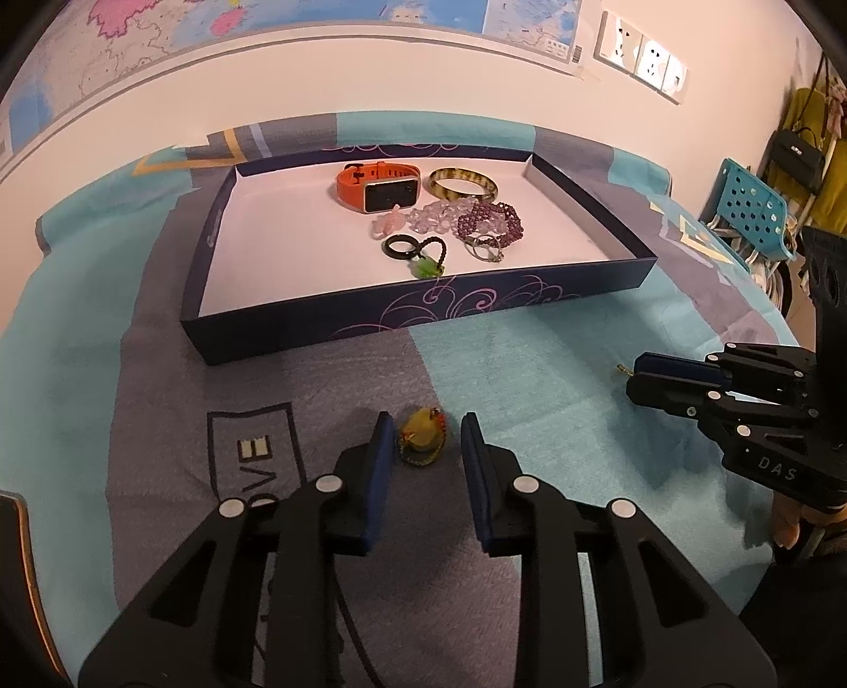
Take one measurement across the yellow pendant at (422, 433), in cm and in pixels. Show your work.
Real size: about 2.3 cm
Edge pixels: (422, 407), (422, 467)
Size in pixels = 467 - 407 = 60 px
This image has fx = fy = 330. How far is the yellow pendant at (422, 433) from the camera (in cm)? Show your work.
Depth = focal length * real size / size in pixels = 330 * 2.3 / 60 = 12.6 cm
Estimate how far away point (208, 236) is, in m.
0.153
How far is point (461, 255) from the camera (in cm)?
20.3
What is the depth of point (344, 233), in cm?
20.2
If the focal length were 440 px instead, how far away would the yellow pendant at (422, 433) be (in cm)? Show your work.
Depth = focal length * real size / size in pixels = 440 * 2.3 / 60 = 16.9 cm
